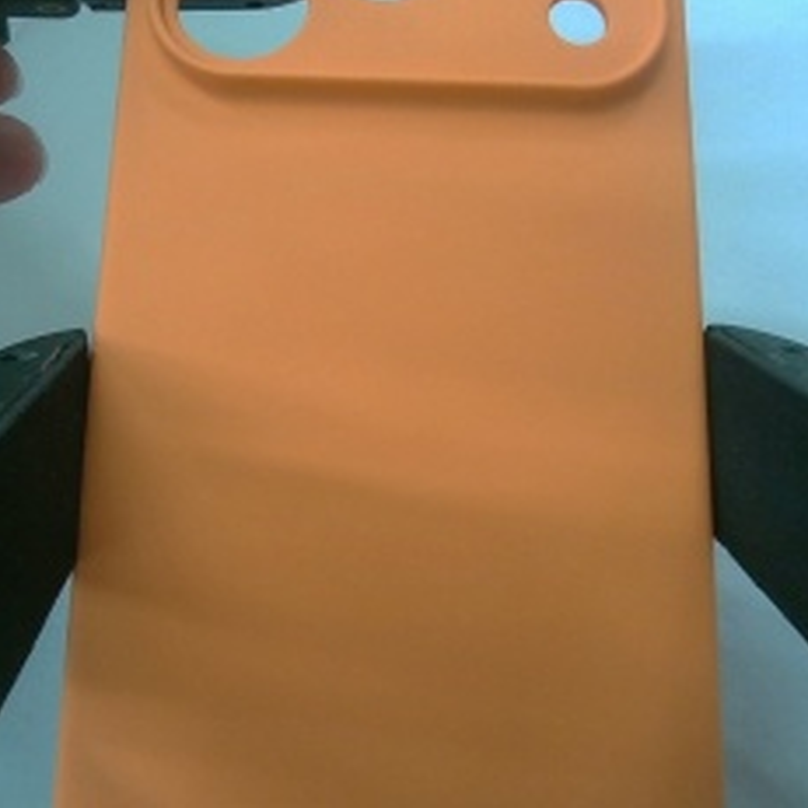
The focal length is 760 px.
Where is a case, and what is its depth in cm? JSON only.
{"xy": [386, 404], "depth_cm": 7.9}
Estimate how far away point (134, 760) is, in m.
0.076
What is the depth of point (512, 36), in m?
0.085
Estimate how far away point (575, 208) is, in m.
0.083
